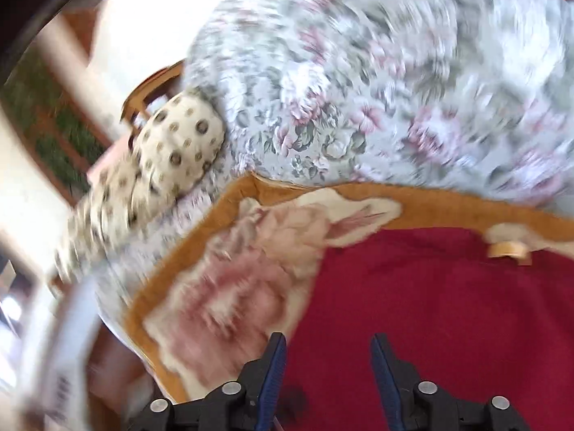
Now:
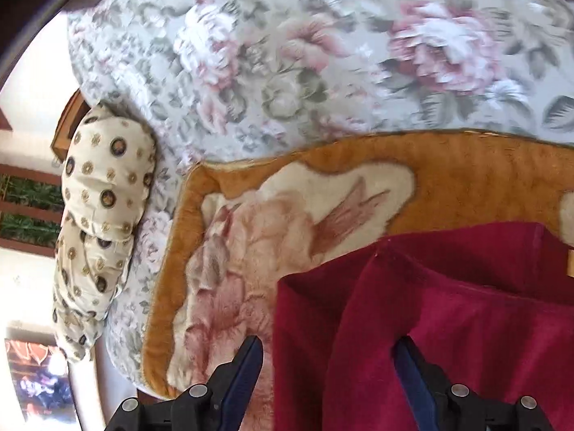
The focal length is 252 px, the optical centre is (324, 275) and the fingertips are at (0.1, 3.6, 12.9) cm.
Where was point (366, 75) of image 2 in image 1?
[391, 144]
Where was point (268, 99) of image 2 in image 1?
[327, 142]
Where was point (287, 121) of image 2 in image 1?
[332, 161]
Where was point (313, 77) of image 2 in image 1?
[361, 137]
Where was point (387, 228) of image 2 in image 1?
[380, 228]
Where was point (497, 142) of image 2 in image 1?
[456, 196]
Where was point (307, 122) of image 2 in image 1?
[345, 166]
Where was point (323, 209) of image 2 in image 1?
[340, 216]
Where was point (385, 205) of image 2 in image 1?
[381, 218]
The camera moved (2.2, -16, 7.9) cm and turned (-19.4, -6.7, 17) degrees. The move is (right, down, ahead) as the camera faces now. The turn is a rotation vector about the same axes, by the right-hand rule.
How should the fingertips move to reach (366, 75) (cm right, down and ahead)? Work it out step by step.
In image 1: (391, 144)
Lens distortion: noticeable, but triangulation still works here
Corrected for the turn = (391, 144) rotated by (19.4, 6.7, -17) degrees = (378, -28)
Parallax in y = -28 − 75 = -103 px
Pixels from centre = -28 − 275 = -303 px
Depth = (focal length × move down − pixels from centre × move ahead) / parallax = (252 × (-16) − (-303) × 7.9) / (-103) = (-4032 − (-2393.7)) / (-103) = -1638.3 / (-103) = 15.9 cm
Right of the camera ≈ 3.5 cm
Down from the camera ≈ -16.8 cm
Offset = (right, down, depth) − fingertips = (3.5, -16.8, 15.9) − (0.1, 3.6, 12.9) = (3.4, -20.4, 3.0) cm
Between the fingers? no
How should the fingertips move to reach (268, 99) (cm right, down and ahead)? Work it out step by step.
In image 1: (327, 142)
Lens distortion: too large to triangulate
Estimated depth ≈ 22.7 cm
Right of the camera ≈ -6.3 cm
Down from the camera ≈ -19.8 cm
Offset = (right, down, depth) − fingertips = (-6.3, -19.8, 22.7) − (0.1, 3.6, 12.9) = (-6.4, -23.4, 9.8) cm
Between the fingers? no
